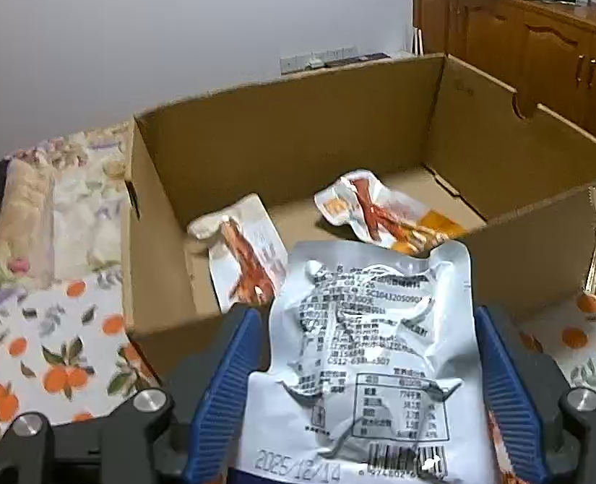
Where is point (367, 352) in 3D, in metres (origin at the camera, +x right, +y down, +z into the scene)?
(0.017, 0.028, 0.107)

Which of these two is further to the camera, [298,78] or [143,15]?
[143,15]

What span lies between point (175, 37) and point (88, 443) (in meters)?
2.07

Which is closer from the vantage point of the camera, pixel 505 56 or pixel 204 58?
pixel 505 56

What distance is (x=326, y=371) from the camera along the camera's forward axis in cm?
10.5

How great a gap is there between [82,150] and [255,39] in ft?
3.77

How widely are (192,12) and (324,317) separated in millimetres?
2033

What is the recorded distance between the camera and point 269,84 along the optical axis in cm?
36.6

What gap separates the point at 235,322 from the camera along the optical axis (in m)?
0.11

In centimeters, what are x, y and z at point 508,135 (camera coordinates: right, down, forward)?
(17.6, -8.8, 33.5)

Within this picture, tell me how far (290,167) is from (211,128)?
0.09 metres

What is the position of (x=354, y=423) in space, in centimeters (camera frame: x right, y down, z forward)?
(1.2, 4.2, 9.5)

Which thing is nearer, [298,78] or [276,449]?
[276,449]

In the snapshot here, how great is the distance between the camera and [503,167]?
34.9 centimetres

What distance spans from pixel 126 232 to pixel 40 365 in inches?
7.19

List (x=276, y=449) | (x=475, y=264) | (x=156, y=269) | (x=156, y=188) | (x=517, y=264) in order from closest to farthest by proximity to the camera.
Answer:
1. (x=276, y=449)
2. (x=475, y=264)
3. (x=517, y=264)
4. (x=156, y=269)
5. (x=156, y=188)

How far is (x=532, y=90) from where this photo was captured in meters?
1.51

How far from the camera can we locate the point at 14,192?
86.4 centimetres

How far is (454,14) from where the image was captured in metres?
1.79

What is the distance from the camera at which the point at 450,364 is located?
104 millimetres

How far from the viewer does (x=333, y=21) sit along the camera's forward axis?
2.03m

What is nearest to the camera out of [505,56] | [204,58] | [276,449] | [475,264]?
[276,449]

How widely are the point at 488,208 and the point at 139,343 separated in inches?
12.65
